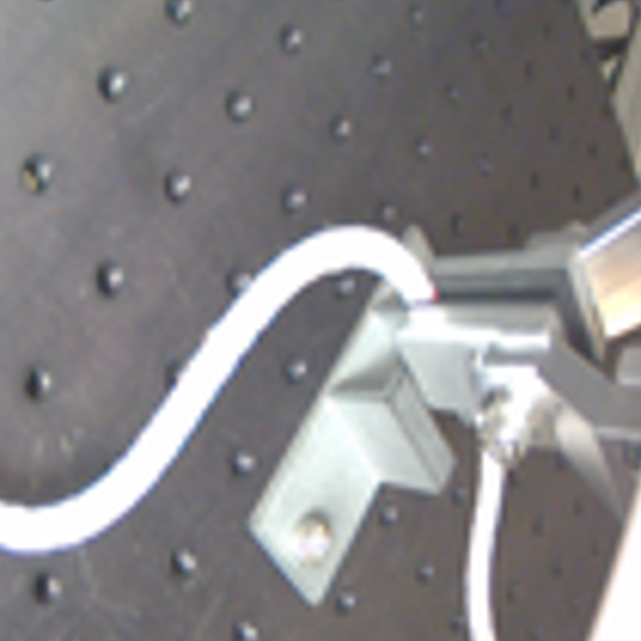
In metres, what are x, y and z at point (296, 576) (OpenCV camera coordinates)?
(-0.006, 0.052, 0.168)

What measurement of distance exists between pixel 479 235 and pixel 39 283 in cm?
15.0

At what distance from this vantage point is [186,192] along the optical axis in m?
0.151

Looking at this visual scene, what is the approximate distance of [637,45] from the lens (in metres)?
0.421

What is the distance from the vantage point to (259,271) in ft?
0.540

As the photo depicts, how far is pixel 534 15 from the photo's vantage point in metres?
0.252

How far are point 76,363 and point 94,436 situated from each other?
0.013m

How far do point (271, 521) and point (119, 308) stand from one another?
0.058 m

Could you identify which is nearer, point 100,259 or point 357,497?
point 100,259

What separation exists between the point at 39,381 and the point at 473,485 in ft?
0.481

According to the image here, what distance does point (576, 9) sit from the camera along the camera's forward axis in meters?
0.277

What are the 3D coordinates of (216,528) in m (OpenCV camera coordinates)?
(-0.026, 0.039, 0.155)

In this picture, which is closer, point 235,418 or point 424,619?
point 235,418

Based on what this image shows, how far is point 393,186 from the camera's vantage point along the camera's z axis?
19.5cm

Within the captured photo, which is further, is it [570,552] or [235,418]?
[570,552]

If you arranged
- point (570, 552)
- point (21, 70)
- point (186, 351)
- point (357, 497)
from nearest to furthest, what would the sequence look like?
point (21, 70) < point (186, 351) < point (357, 497) < point (570, 552)

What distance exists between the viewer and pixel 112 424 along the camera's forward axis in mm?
139

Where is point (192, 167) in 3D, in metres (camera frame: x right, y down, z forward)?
(-0.031, -0.028, 0.153)

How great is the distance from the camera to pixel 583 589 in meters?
0.269

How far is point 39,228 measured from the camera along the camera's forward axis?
0.129 metres

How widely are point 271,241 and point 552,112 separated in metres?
0.153

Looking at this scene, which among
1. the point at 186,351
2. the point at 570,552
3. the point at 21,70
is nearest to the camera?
the point at 21,70

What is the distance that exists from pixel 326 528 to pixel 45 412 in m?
0.079
